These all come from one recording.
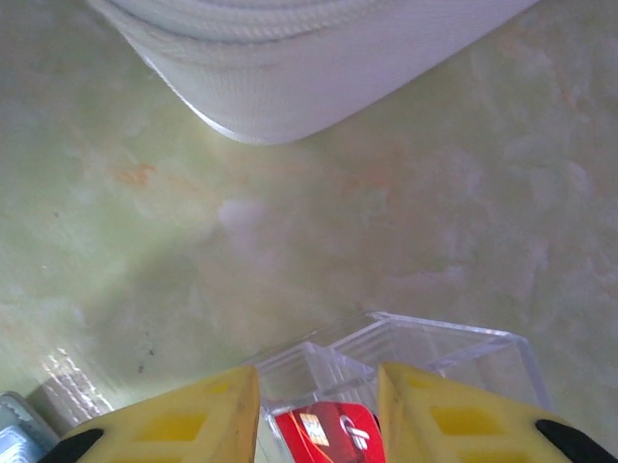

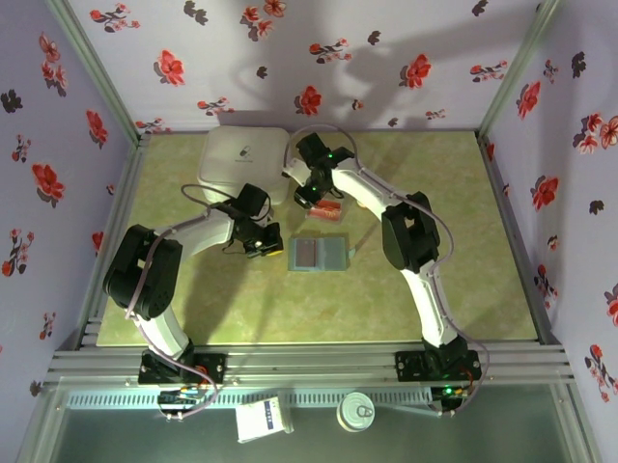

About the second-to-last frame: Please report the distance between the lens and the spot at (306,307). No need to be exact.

Approximately 15 centimetres.

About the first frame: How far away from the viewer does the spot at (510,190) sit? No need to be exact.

It's about 15 centimetres away.

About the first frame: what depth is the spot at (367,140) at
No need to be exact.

Close to 15 centimetres.

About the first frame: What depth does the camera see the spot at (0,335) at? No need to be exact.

About 15 centimetres from the camera.

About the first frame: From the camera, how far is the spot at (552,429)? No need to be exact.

Looks like 6 centimetres.

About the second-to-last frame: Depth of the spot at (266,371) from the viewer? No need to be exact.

That's 15 centimetres.

